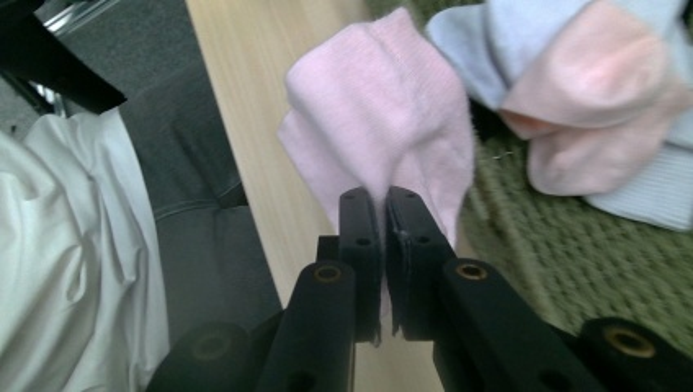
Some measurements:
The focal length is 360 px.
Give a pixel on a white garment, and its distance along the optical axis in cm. x=66, y=262, 33.0 centimeters
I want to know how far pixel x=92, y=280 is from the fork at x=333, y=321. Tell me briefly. I can't answer that: there isn't a fork in the photo.
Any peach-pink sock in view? yes
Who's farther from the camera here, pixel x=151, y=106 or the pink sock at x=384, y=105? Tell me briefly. My answer is pixel x=151, y=106.
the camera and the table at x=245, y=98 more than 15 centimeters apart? yes
